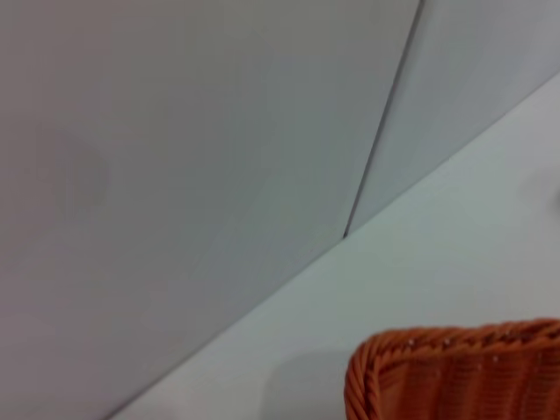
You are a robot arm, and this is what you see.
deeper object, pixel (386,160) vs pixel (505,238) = Pixel (505,238)
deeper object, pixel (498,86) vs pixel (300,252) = Pixel (498,86)
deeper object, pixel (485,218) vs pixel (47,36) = Pixel (485,218)
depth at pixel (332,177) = 31 centimeters
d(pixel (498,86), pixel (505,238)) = 13 centimeters
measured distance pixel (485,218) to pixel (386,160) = 13 centimeters
